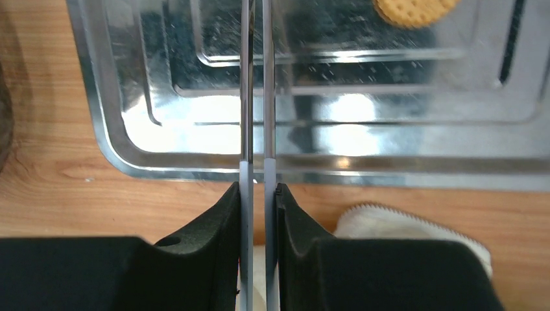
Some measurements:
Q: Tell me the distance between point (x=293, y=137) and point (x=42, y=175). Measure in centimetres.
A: 22.7 centimetres
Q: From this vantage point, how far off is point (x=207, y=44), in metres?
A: 0.193 metres
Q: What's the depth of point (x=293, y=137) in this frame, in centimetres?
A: 20.2 centimetres
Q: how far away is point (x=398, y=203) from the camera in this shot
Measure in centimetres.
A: 20.6 centimetres
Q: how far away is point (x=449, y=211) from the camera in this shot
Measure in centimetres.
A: 20.2 centimetres
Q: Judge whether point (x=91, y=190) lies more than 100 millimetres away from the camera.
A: yep
